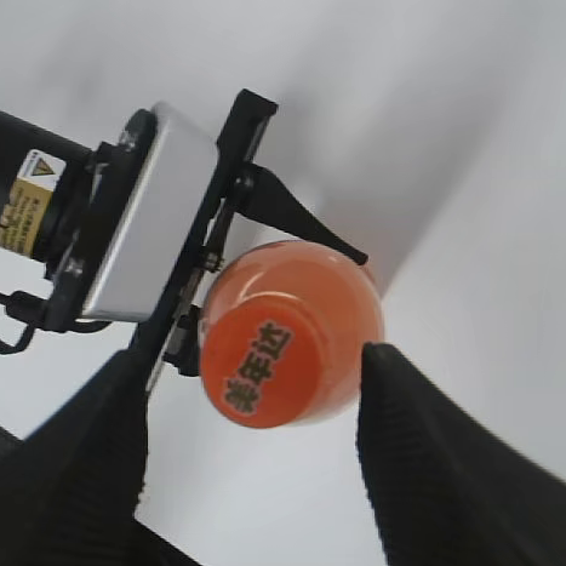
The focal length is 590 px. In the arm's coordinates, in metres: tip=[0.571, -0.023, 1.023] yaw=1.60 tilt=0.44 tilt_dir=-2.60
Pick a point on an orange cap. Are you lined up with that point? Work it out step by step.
Orange cap: pixel (261, 356)
Spot straight below the gripper: (265, 379)
Error right in the image: about -0.001 m
Error up in the image: about 0.005 m
Image right, in the arm's axes = (cos(yaw), sin(yaw)) = (cos(1.60), sin(1.60)) = (-0.029, 1.000)
Image up, in the arm's axes = (-sin(yaw), cos(yaw)) = (-1.000, -0.029)
Move = error right * image right + error up * image up = -0.001 * (-0.029, 1.000) + 0.005 * (-1.000, -0.029) = (-0.005, -0.001) m
Goal = tip + move = (0.571, -0.023) + (-0.005, -0.001) = (0.566, -0.024) m
Length of the move = sqrt((-0.005)^2 + (-0.001)^2) = 0.005 m
Lined up (within 0.02 m)? 0.005 < 0.02, so yes
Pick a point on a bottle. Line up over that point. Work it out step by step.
Bottle: pixel (290, 318)
Spot straight below the gripper: (265, 379)
Error right in the image: about 0.005 m
Error up in the image: about 0.014 m
Image right, in the arm's axes = (cos(yaw), sin(yaw)) = (cos(1.60), sin(1.60)) = (-0.029, 1.000)
Image up, in the arm's axes = (-sin(yaw), cos(yaw)) = (-1.000, -0.029)
Move = error right * image right + error up * image up = 0.005 * (-0.029, 1.000) + 0.014 * (-1.000, -0.029) = (-0.014, 0.005) m
Goal = tip + move = (0.571, -0.023) + (-0.014, 0.005) = (0.557, -0.018) m
Length of the move = sqrt((-0.014)^2 + 0.005^2) = 0.015 m
Already lined up (within 0.02 m)? 0.015 < 0.02, so yes
